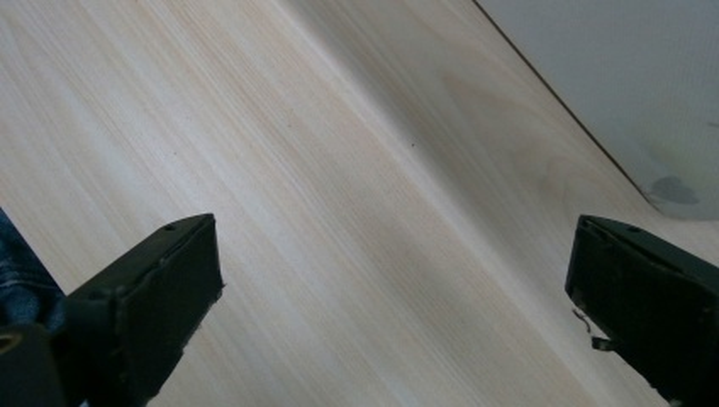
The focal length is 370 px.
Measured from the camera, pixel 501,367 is 19.4 cm away.
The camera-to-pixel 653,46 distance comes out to 13.5 cm.
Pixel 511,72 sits 20.6 cm from the camera.
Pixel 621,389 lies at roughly 19.3 cm from the camera.
